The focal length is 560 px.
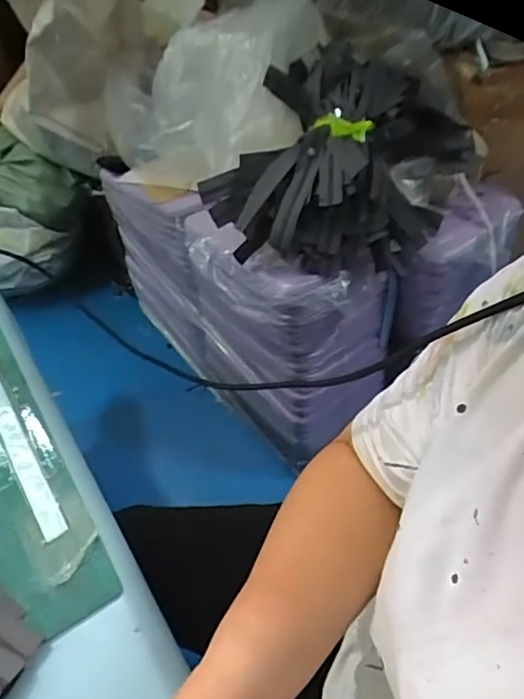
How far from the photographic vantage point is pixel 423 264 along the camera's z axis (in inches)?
40.84

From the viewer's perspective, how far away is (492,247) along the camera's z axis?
1.05 meters

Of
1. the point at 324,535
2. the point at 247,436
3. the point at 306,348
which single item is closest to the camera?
the point at 324,535

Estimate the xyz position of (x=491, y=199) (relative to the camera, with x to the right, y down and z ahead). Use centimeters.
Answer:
(44.8, -29.1, 108.6)

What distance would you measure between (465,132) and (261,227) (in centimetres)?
43.5

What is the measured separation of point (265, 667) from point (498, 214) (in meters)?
0.98

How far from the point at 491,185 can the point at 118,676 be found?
1091mm

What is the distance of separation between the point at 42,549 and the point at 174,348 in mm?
1081

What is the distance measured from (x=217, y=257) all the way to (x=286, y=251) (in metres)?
0.16

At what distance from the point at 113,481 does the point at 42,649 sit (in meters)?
0.90

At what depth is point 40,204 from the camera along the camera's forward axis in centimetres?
144.9

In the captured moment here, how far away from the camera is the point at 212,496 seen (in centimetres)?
128.7

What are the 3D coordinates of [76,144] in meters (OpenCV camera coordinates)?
(-0.472, -0.522, 1.418)

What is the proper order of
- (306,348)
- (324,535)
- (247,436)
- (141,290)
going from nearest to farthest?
(324,535), (306,348), (247,436), (141,290)

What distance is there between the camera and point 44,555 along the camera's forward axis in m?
0.44

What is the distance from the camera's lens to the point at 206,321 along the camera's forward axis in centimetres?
125.4

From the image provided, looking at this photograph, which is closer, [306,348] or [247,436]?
[306,348]

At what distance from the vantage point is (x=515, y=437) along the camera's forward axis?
0.871ft

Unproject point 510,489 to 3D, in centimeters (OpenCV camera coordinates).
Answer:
(11.8, 6.6, 26.4)

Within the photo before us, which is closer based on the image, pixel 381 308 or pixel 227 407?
pixel 381 308

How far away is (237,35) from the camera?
1006 millimetres

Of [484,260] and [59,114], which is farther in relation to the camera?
[59,114]

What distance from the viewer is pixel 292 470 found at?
1.22m
